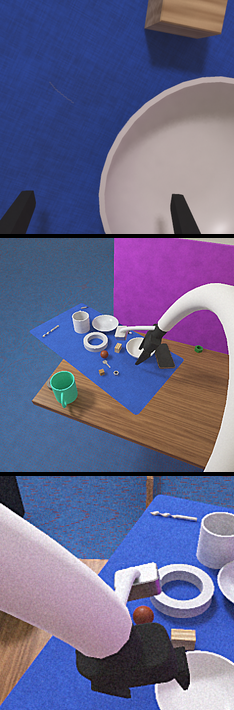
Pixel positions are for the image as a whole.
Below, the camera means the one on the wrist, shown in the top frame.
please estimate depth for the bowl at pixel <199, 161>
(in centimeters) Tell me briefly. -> 17.7cm.
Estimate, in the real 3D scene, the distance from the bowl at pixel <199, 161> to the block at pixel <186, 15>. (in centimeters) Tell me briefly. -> 9.9cm or so.
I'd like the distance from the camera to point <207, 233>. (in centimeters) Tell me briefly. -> Estimated at 17.8cm.
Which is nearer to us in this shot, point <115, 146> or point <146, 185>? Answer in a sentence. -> Point <115, 146> is in front.
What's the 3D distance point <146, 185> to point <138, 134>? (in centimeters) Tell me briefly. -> Just about 4.0cm.
